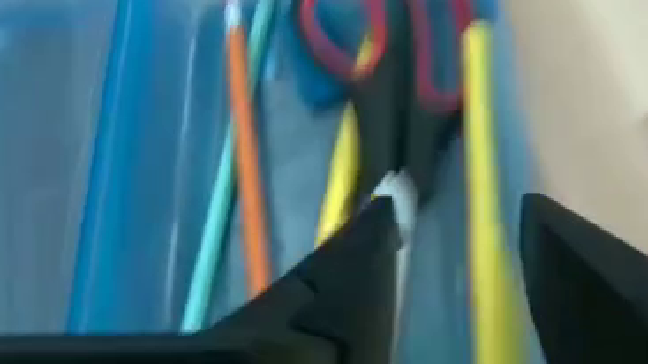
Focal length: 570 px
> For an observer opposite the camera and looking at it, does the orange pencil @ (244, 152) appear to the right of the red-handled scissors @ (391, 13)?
yes
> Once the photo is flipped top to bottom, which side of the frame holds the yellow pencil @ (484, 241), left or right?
right
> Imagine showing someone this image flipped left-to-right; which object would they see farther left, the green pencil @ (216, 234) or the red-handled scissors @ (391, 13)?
the red-handled scissors
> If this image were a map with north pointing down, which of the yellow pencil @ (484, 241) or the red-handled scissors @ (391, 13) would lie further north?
the yellow pencil
